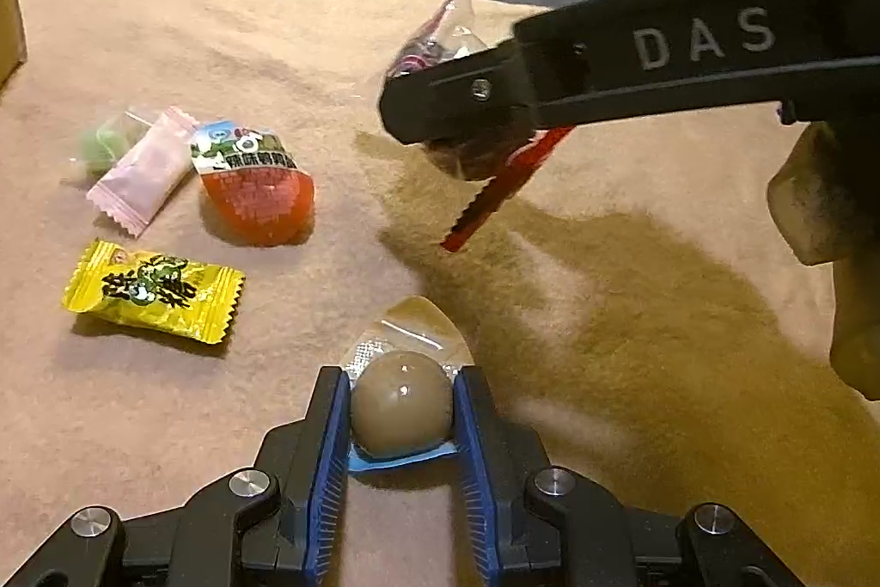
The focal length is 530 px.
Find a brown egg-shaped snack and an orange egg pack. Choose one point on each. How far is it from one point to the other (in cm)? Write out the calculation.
Brown egg-shaped snack: at (400, 394), depth ≈ 11.1 cm
Orange egg pack: at (255, 185), depth ≈ 15.2 cm
Gap across the image ≈ 6.6 cm
Depth gap = 15.2 − 11.1 = 4.1 cm
Distance = √(gap across the image² + depth gap²) = √(6.6² + 4.1²) = 7.8 cm
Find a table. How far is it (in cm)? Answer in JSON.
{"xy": [584, 278], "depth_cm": 18.3}
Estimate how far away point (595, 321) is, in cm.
17.1
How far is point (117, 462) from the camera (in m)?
0.108
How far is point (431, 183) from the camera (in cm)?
19.2
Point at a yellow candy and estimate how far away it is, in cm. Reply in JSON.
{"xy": [152, 290], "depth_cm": 13.1}
